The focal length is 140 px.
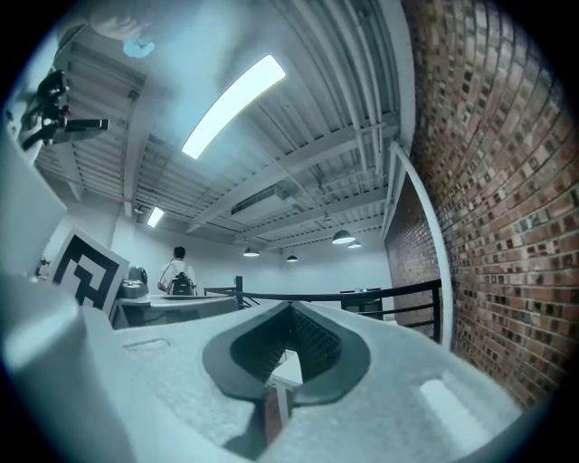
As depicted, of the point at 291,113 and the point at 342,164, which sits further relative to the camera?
the point at 342,164

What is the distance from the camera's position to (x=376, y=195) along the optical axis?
284.7 centimetres

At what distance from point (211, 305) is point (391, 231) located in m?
4.701

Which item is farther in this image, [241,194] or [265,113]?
[241,194]

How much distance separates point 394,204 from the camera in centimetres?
252.7

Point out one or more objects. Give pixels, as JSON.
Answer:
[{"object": "person", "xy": [180, 271]}]

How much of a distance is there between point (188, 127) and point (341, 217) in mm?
4533

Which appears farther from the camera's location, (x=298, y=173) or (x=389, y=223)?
(x=389, y=223)

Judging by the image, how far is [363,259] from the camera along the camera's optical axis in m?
5.791

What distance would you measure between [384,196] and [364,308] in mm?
5459

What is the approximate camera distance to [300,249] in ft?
24.002

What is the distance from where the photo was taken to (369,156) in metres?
1.932

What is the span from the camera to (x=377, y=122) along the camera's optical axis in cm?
106.7

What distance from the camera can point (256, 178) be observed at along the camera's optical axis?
2.222 m

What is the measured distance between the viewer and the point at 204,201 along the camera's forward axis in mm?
2922

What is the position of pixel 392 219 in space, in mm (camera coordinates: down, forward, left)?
(-349, 3176, -2727)

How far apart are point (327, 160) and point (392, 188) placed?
1286 millimetres

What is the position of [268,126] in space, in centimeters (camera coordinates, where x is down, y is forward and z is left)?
(-136.6, 149.1, 28.6)
